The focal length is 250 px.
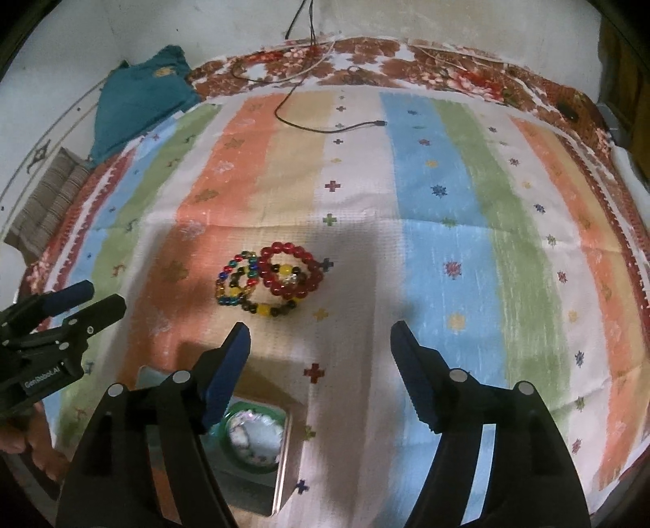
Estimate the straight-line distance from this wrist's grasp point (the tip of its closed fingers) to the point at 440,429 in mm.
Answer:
79

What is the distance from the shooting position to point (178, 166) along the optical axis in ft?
1.27

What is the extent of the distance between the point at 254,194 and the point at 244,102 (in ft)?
1.12

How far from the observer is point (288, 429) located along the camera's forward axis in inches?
5.39

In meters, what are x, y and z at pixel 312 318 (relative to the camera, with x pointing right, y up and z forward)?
(-0.012, -0.050, 0.239)

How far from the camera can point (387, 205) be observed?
29.1cm

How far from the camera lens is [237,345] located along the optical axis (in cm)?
10.1

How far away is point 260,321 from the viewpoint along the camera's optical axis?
24.1cm

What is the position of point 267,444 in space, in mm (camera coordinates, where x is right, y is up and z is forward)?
(-50, -157, 174)

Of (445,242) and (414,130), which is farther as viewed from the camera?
(414,130)

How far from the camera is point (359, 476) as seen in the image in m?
0.16

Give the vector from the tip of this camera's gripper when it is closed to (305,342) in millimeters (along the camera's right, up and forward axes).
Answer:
(-19, -36, 98)

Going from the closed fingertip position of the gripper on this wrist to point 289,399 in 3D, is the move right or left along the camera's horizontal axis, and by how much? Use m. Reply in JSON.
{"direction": "left", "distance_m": 0.033}

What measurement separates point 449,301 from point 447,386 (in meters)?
0.18

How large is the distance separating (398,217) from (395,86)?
43.2 centimetres

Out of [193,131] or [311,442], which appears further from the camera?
[193,131]

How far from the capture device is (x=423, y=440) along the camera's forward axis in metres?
0.17

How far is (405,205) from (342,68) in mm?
527

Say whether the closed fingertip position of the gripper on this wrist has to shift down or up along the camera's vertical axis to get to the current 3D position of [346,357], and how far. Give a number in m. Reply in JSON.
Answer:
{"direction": "down", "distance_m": 0.046}

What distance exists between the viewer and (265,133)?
40.0 cm

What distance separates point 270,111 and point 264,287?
39.1 cm

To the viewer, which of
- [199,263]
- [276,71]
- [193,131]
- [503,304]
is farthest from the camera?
[276,71]

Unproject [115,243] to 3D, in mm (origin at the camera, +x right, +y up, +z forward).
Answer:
(-357, 38, 318)

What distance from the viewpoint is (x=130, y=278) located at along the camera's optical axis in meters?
0.28

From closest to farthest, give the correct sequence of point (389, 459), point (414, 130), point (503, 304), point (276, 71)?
point (389, 459) < point (503, 304) < point (414, 130) < point (276, 71)

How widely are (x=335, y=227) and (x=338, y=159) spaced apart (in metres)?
0.13

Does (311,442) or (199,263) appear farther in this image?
(199,263)
